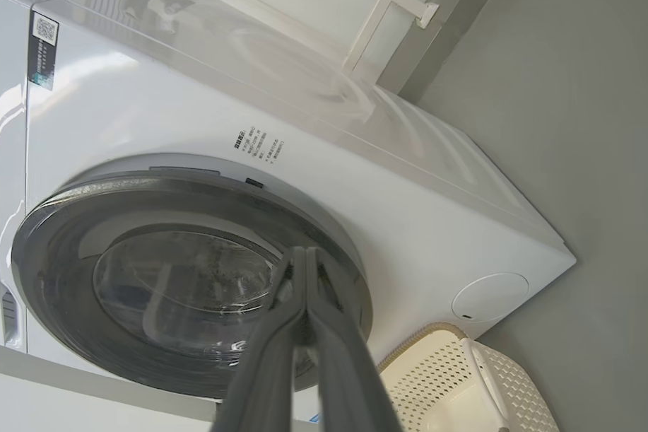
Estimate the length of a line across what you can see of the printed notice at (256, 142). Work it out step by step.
Actual size ≈ 4.6 cm
Endpoints: (239, 134), (279, 154)
Size in pixels = √((279 − 239)² + (154 − 134)²) = 45 px
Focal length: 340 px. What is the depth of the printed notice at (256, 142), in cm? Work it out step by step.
Distance = focal length × actual size ÷ size in pixels = 340 × 4.6 ÷ 45 = 34.8 cm
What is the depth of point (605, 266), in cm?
42.5
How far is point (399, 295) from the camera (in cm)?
47.8
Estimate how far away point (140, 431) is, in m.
1.460
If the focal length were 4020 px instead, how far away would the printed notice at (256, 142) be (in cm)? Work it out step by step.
Distance = focal length × actual size ÷ size in pixels = 4020 × 4.6 ÷ 45 = 410.9 cm
